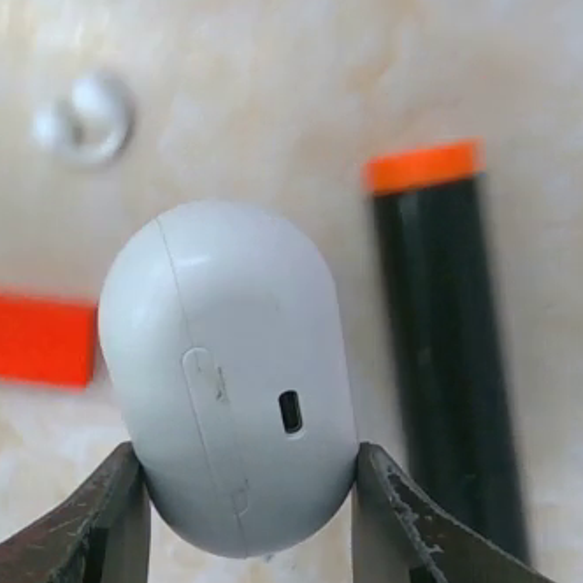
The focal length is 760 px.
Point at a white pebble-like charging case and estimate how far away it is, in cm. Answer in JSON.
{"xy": [234, 380], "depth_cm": 12.1}
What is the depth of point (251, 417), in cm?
12.4
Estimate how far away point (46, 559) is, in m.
0.090
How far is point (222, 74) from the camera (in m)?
0.225
